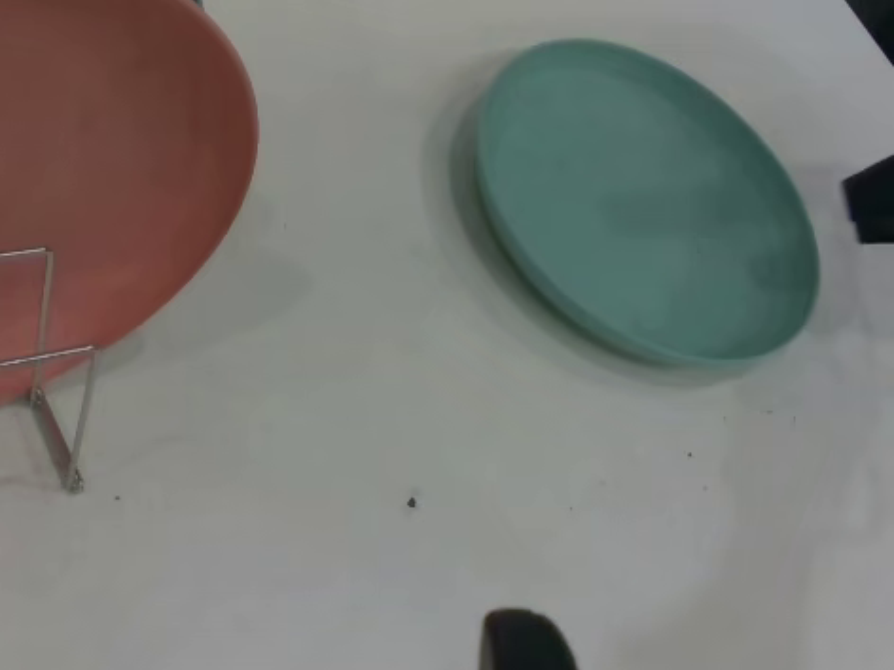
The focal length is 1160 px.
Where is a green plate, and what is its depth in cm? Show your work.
Position in the image: (639, 203)
Edges: (505, 70), (781, 346)
Apparent size = sqrt((781 - 505)^2 + (346 - 70)^2) = 390 px
Actual size: about 19.4 cm
Distance from the camera = focal length * actual size / apparent size = 1160 * 19.4 / 390 = 57.7 cm
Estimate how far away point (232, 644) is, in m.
0.417
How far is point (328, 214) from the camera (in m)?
0.529
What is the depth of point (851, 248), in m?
0.662
